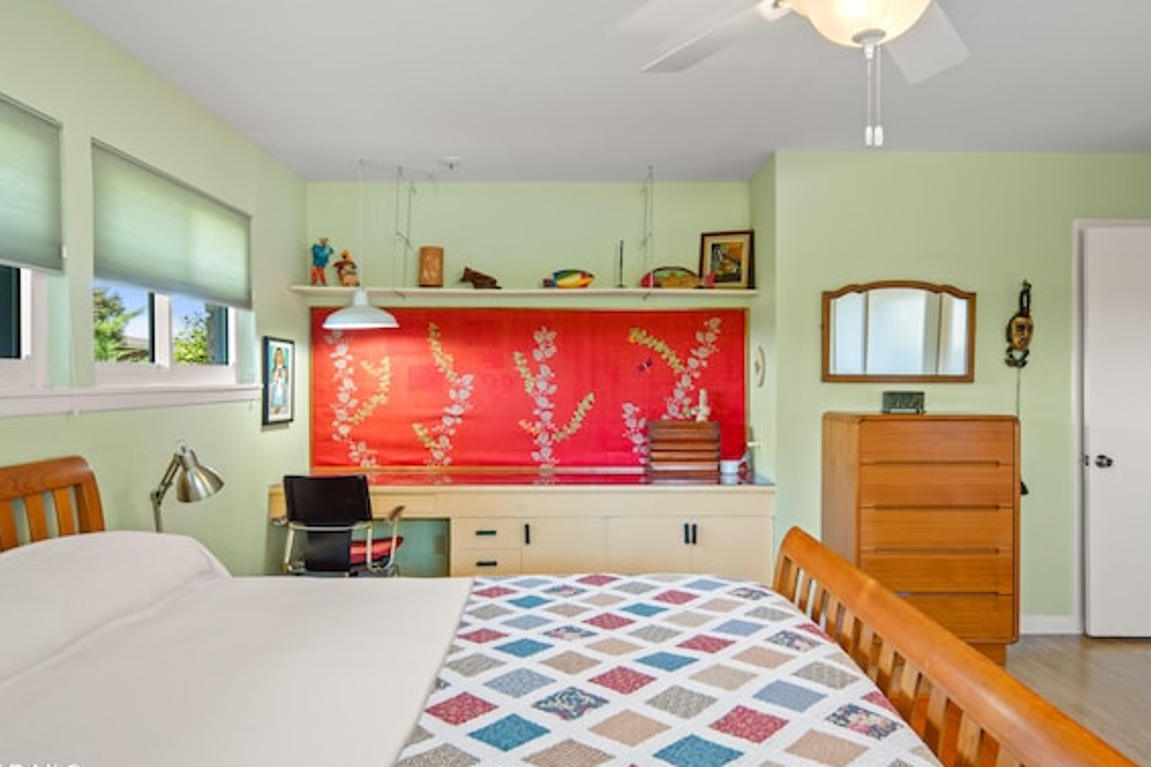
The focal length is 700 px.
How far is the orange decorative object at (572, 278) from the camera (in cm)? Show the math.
Edge pixels: (544, 279), (595, 279)
Real span: about 27.0 cm
Span in pixels = 595 - 544 = 51 px
Depth = focal length * real span / span in pixels = 700 * 27.0 / 51 = 370.6 cm
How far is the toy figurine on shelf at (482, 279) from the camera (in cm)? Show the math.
Edge pixels: (461, 273), (499, 288)
Real span: about 22.2 cm
Span in pixels = sqrt((499 - 461)^2 + (288 - 273)^2) = 41 px
Depth = focal length * real span / span in pixels = 700 * 22.2 / 41 = 379.0 cm
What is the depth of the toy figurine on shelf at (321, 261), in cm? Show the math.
Edge pixels: (322, 237), (321, 286)
Real span: about 26.3 cm
Span in pixels = sqrt((322 - 321)^2 + (286 - 237)^2) = 49 px
Depth = focal length * real span / span in pixels = 700 * 26.3 / 49 = 375.7 cm
